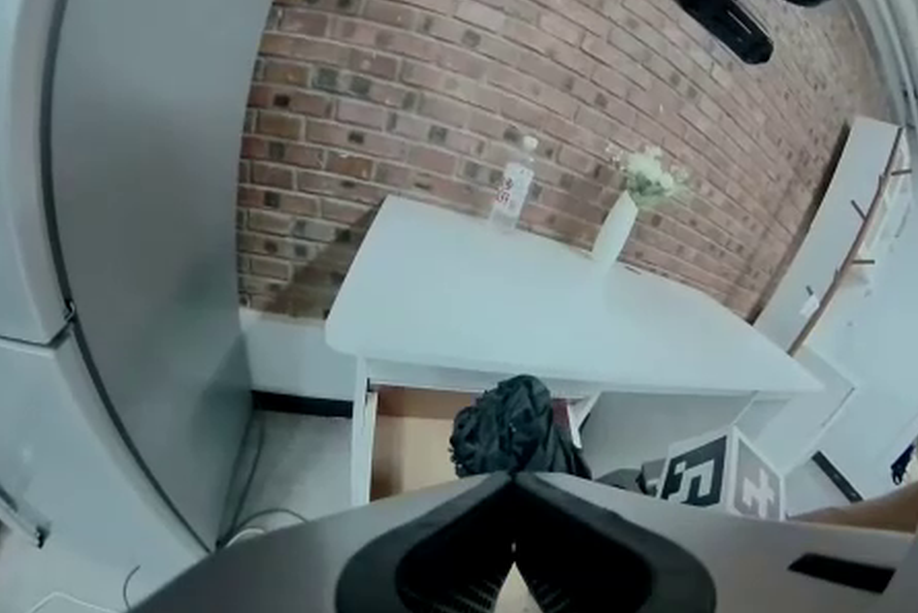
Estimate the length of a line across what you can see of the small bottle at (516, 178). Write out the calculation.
Actual size ~ 21.7 cm
Endpoints: (500, 228), (531, 136)
Size in pixels = sqrt((531 - 500)**2 + (228 - 136)**2) = 97 px
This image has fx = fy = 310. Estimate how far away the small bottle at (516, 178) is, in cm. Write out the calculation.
Depth = focal length * actual size / size in pixels = 310 * 21.7 / 97 = 69.4 cm
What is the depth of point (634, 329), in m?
0.484
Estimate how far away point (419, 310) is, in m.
0.303
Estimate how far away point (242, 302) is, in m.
0.718
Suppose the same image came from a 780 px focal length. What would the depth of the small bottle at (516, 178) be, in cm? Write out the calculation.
Depth = focal length * actual size / size in pixels = 780 * 21.7 / 97 = 174.5 cm
